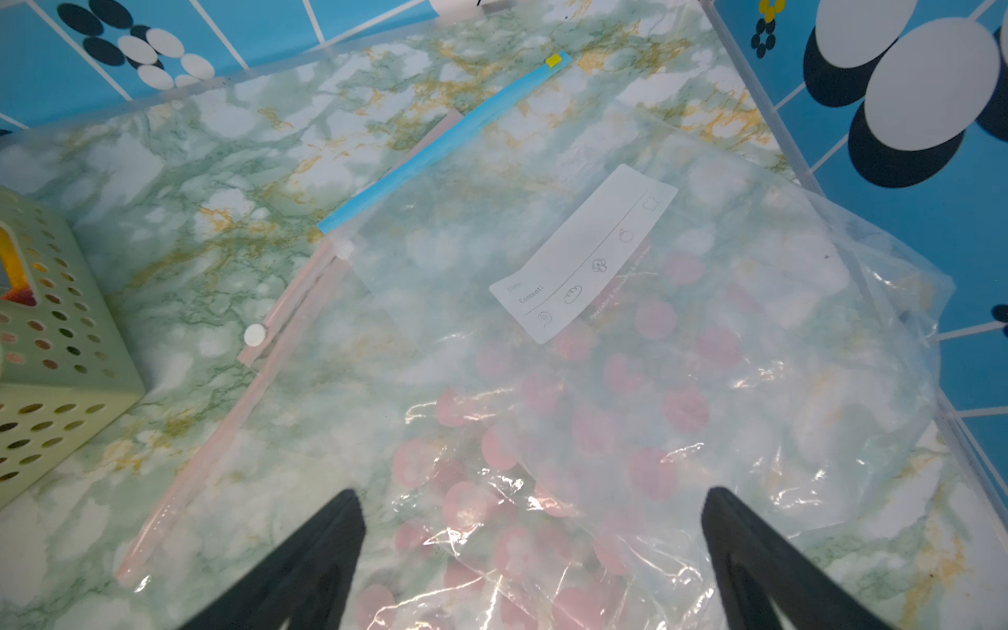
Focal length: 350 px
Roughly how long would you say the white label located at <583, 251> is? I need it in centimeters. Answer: 16.7 cm, roughly.
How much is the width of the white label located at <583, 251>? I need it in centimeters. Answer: The white label located at <583, 251>: about 5.9 cm.
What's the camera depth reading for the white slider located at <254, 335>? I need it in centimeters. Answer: Depth: 27.1 cm.
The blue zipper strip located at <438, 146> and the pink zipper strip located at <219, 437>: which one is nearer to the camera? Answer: Pretty sure it's the pink zipper strip.
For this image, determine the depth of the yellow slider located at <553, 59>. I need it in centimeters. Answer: The depth is 34.1 cm.
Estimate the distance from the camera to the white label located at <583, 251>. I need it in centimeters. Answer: Approximately 28.7 cm.
